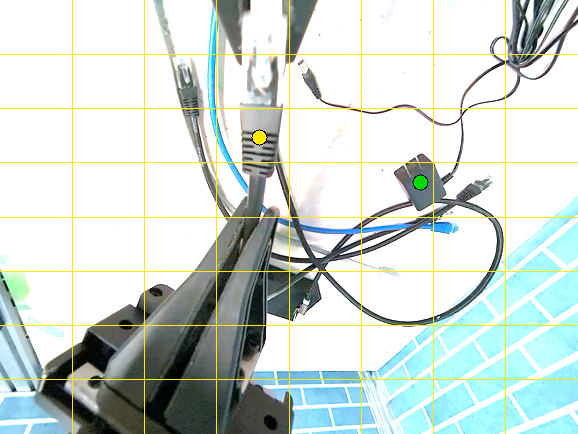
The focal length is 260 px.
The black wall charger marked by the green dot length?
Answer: 5.4cm
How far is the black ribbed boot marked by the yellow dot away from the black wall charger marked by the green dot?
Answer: 25.9cm
